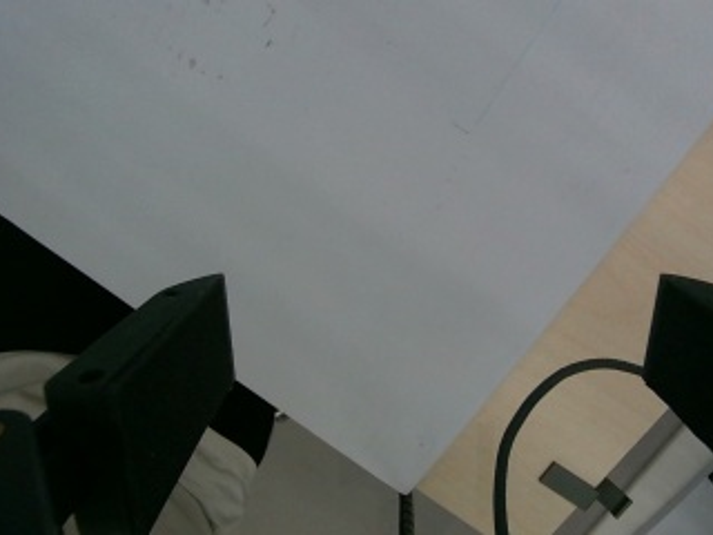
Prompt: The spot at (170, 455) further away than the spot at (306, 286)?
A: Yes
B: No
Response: B

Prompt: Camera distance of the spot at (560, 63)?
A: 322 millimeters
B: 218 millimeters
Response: A

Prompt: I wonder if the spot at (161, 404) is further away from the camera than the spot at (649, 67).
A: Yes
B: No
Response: B

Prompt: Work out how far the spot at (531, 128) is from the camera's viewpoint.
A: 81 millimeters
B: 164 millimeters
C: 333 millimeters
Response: C

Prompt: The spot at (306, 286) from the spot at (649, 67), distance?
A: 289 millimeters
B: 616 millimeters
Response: A

